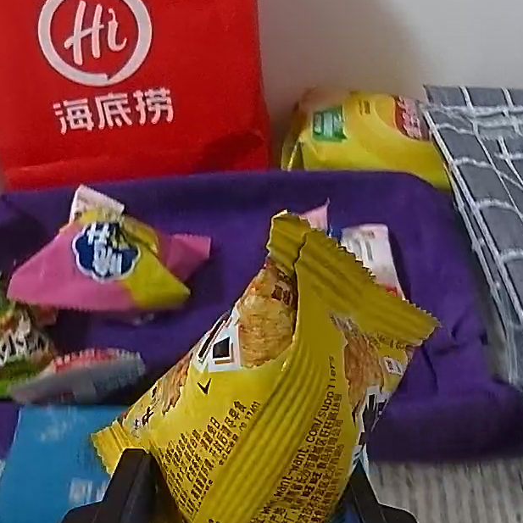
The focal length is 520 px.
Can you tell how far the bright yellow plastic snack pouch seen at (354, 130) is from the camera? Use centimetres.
38.7 centimetres.

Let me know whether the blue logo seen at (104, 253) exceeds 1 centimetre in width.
Yes.

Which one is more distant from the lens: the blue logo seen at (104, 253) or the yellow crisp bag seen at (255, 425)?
The blue logo.

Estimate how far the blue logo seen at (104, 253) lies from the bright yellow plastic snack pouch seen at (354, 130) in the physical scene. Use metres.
0.228 metres.

